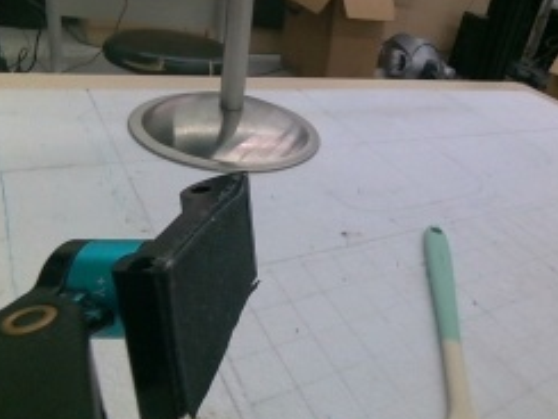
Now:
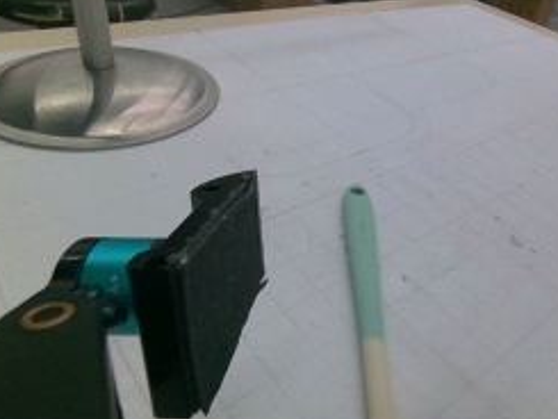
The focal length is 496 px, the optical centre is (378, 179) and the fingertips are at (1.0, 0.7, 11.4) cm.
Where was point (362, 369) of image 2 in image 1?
[442, 361]
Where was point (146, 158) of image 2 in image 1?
[266, 183]
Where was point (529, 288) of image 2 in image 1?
out of view
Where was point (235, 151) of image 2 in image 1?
[334, 187]
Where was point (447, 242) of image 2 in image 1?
[510, 281]
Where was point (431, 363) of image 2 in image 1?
[498, 368]
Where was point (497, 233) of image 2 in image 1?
[553, 280]
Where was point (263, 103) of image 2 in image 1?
[354, 153]
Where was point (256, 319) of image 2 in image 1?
[357, 314]
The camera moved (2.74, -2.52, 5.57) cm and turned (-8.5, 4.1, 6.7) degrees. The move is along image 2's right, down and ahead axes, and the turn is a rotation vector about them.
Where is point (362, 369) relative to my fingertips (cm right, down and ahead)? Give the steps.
In image 1: (442, 361)
Lens distortion: small
Without the rotation = (442, 361) rotated by (8.5, -4.1, -6.7) degrees = (420, 274)
Shift in y = 274 - 369 = -95 px
Pixels from centre = 274 - 179 = 95 px
Depth = (focal length · move down - pixels from centre · move ahead) / shift = (496 · (-2.52) - 95 · 5.57) / (-95) = (-1249.92 - 529.15) / (-95) = -1779.07 / (-95) = 18.7 cm
Right of the camera = (x - centre x) · depth / focal length = (362 - 378) · 18.7 / 496 = -0.6 cm
Down from the camera = (y - centre y) · depth / focal length = (369 - 179) · 18.7 / 496 = 7.2 cm
Offset = (right, down, depth) - fingertips = (-0.6, 7.2, 18.7) - (1.0, 0.7, 11.4) = (-1.6, 6.5, 7.3) cm
If I closed now, would that point be between the fingertips? no
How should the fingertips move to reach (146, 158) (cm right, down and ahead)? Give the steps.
In image 1: (266, 183)
Lens distortion: small
Without the rotation = (266, 183) rotated by (8.5, -4.1, -6.7) degrees = (224, 124)
Shift in x = 224 - 146 = 78 px
Pixels from centre = 224 - 378 = -154 px
Depth = (focal length · move right - pixels from centre · move ahead) / shift = (496 · 2.74 - (-154) · 5.57) / 78 = (1359.04 - (-857.78)) / 78 = 2216.82 / 78 = 28.4 cm
Right of the camera = (x - centre x) · depth / focal length = (146 - 378) · 28.4 / 496 = -13.3 cm
Down from the camera = (y - centre y) · depth / focal length = (158 - 179) · 28.4 / 496 = -1.2 cm
Offset = (right, down, depth) - fingertips = (-13.3, -1.2, 28.4) - (1.0, 0.7, 11.4) = (-14.3, -1.9, 17.0) cm
If I closed now, would that point be between the fingertips? no
